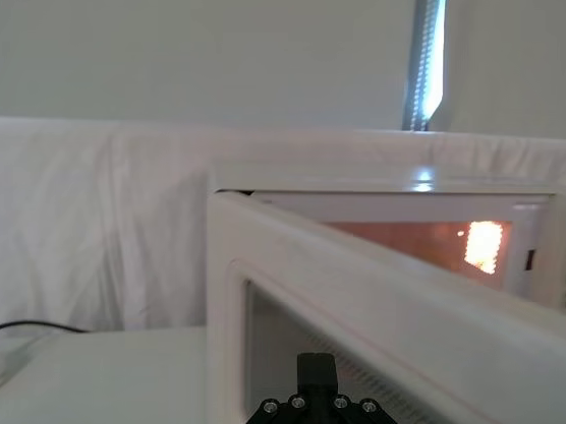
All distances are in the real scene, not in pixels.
the point at column 272, row 107 / the point at column 555, row 266 distance:
0.622 meters
less depth (the point at column 187, row 404 vs the point at column 272, row 107):
the point at column 187, row 404
farther target (the point at column 520, row 25, the point at column 538, row 215):
the point at column 520, row 25
the point at column 555, row 266 depth from viewpoint:
0.400 meters
